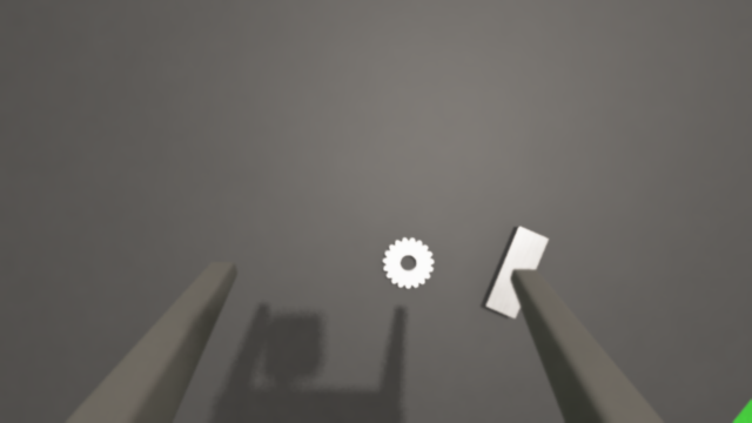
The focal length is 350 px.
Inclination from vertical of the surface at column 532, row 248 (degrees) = 90
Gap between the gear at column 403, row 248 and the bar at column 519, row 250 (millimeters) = 46
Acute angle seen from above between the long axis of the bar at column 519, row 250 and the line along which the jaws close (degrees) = 68
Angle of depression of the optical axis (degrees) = 88
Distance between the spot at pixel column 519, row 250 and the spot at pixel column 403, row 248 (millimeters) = 86
